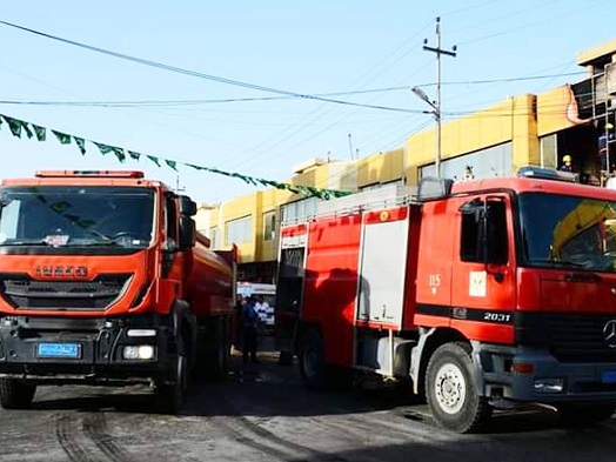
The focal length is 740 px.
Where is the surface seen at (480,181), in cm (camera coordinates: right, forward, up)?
(205, 877, 59)

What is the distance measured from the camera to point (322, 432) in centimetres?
848

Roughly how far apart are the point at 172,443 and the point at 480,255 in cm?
386

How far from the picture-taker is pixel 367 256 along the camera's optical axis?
35.9 feet

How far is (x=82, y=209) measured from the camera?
9.04 metres

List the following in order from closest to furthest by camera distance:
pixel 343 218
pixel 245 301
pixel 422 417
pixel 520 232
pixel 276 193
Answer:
pixel 520 232 < pixel 422 417 < pixel 343 218 < pixel 245 301 < pixel 276 193

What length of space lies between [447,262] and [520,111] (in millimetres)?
17274

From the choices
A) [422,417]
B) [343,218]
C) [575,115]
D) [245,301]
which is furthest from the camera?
[575,115]

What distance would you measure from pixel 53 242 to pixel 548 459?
5970mm

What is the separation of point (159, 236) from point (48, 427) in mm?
2506

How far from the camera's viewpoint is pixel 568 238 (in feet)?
26.7

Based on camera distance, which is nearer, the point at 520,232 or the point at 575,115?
the point at 520,232

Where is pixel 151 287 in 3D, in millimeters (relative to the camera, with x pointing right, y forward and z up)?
(-1849, 8724, -665)

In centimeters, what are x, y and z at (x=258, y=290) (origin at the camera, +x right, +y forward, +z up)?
(-215, 3185, -258)

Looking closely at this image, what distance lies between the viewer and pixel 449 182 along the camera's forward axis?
933 centimetres

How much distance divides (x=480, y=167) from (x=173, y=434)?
69.4 feet

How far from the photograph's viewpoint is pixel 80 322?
8.63 metres

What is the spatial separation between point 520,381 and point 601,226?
2.14 m

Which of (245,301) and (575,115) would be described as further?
(575,115)

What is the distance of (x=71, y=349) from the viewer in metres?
8.51

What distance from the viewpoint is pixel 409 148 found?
32.0 metres

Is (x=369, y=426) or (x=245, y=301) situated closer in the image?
(x=369, y=426)

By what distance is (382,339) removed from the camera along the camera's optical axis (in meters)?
10.3
